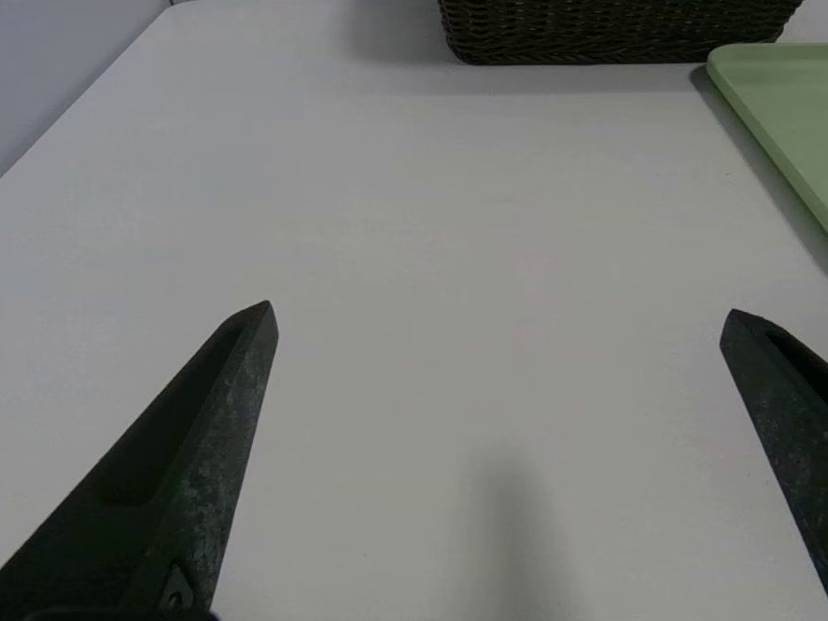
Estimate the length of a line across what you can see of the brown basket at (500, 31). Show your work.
Actual size ~ 23.3 cm
Edges: (445, 32), (780, 32)
Size in pixels = 780 - 445 = 335 px
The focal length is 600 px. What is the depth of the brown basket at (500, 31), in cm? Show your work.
Distance from the camera = focal length * actual size / size in pixels = 600 * 23.3 / 335 = 41.7 cm
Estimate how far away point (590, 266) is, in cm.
27.2
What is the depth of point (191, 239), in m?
0.29
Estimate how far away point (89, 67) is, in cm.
43.0
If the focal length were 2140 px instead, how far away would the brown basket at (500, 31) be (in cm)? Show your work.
Distance from the camera = focal length * actual size / size in pixels = 2140 * 23.3 / 335 = 148.8 cm
